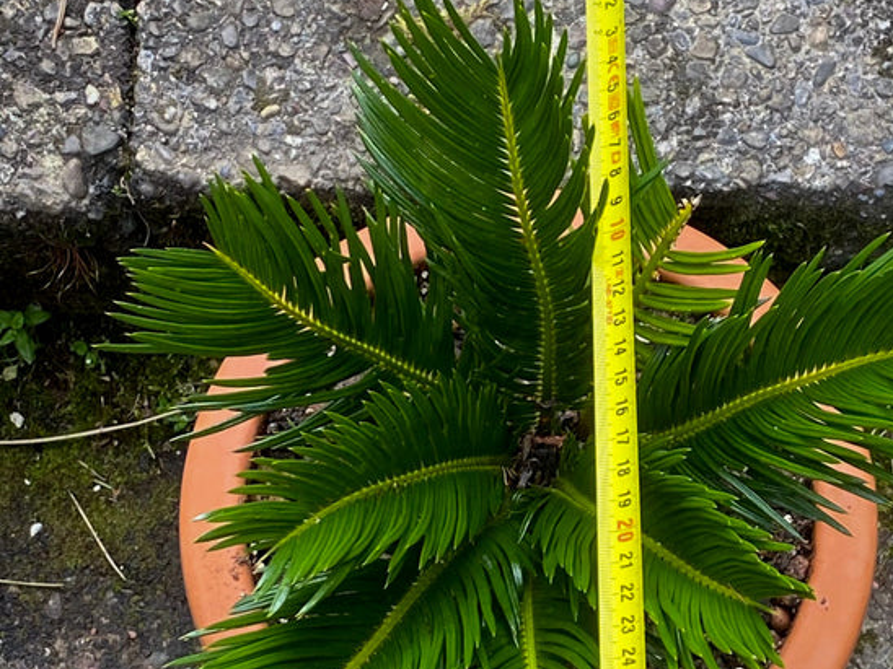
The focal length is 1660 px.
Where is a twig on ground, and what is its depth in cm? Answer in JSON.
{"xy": [96, 537], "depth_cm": 75.5}
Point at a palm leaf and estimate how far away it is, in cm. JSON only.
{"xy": [491, 188], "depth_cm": 49.6}
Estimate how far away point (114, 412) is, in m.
0.761
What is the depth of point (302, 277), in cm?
49.0
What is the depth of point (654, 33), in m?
0.708
